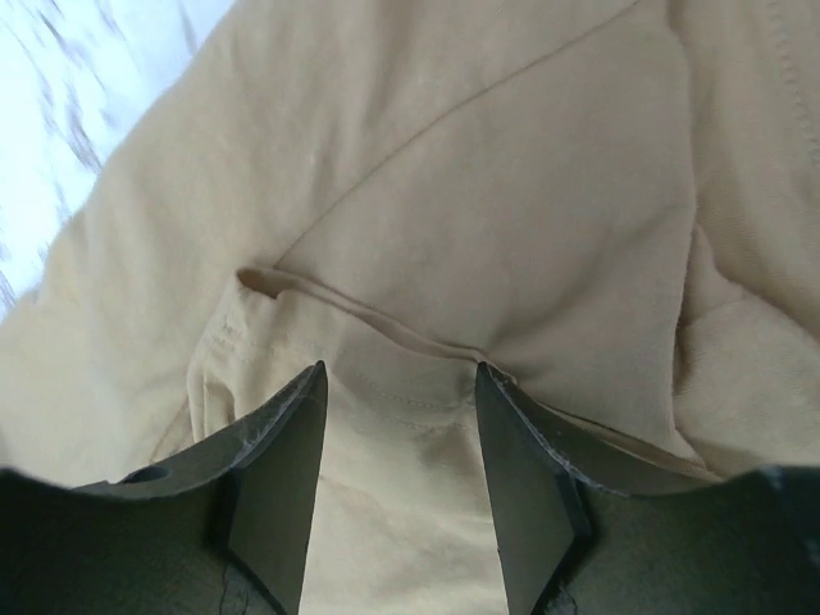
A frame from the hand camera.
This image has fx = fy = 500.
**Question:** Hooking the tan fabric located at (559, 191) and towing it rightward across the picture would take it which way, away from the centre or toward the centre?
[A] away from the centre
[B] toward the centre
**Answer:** A

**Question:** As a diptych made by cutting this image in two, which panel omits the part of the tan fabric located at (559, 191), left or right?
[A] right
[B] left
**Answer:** B

